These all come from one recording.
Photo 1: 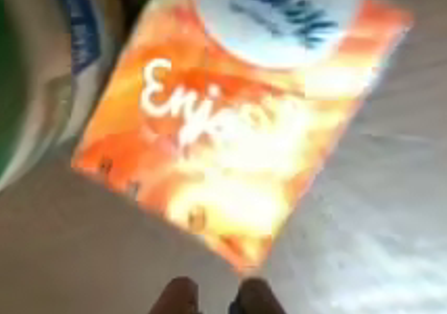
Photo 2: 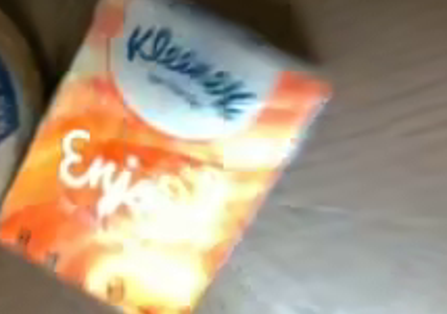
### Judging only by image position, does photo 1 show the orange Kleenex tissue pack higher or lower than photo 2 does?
higher

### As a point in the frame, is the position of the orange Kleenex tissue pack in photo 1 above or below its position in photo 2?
above

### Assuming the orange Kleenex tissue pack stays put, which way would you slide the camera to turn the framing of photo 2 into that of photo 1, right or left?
left

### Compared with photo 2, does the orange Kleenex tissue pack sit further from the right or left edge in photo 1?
left

